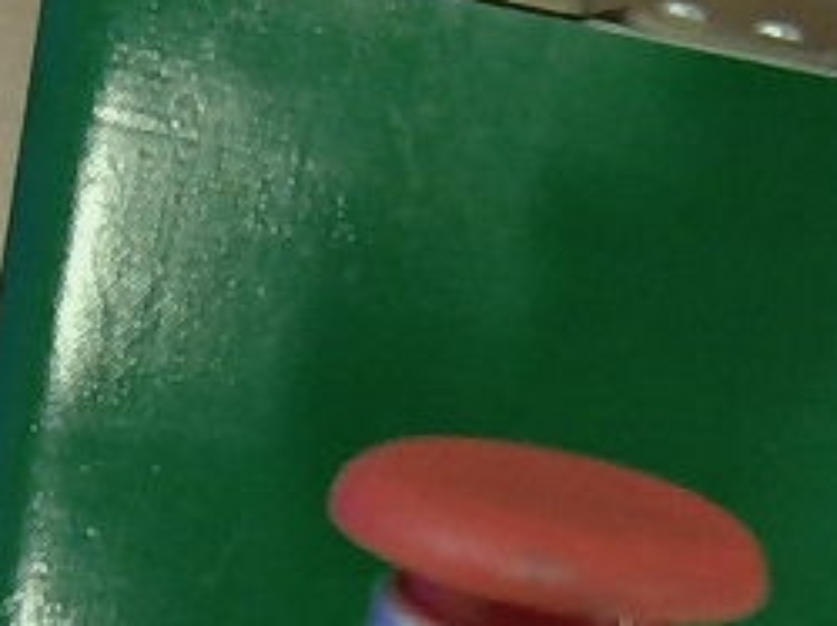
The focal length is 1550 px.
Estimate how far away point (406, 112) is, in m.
0.228
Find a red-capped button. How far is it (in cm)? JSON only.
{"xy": [544, 550], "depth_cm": 14.4}
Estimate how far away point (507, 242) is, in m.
0.232
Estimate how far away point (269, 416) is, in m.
0.237
